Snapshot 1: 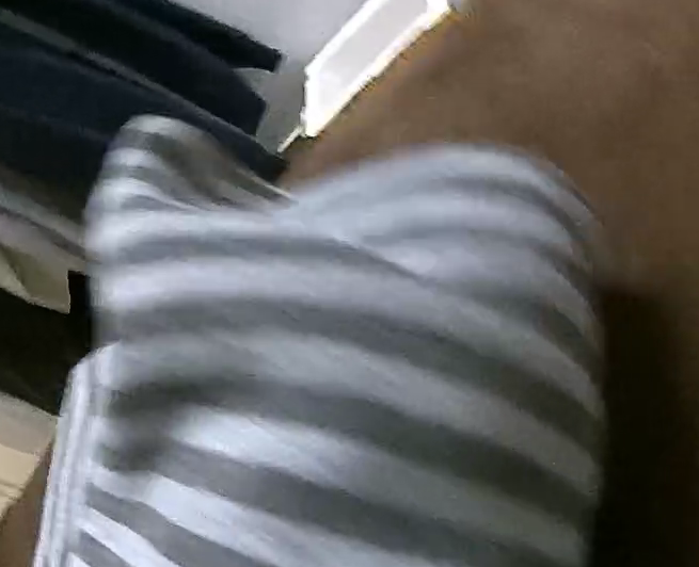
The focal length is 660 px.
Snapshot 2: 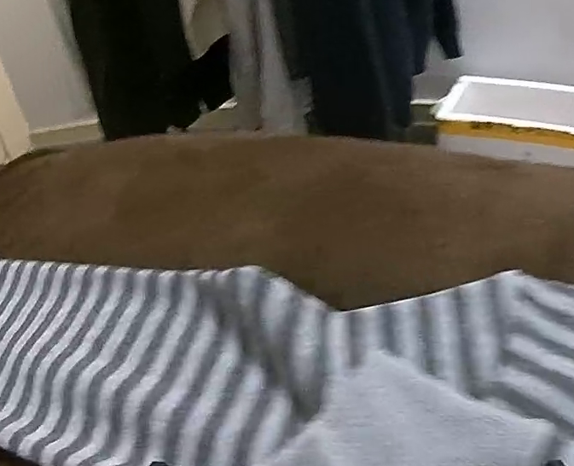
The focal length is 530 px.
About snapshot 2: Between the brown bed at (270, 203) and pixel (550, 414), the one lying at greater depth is the brown bed at (270, 203).
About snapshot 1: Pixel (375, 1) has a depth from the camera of 1.114 m.
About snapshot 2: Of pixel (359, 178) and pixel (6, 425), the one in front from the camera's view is pixel (6, 425).
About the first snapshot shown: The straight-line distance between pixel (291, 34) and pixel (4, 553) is 0.994 m.
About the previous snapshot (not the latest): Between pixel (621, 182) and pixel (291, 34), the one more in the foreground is pixel (621, 182).
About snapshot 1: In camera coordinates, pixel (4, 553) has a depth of 0.572 m.
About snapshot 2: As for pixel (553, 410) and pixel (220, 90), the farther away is pixel (220, 90).
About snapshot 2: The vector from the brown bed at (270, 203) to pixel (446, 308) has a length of 0.154 m.
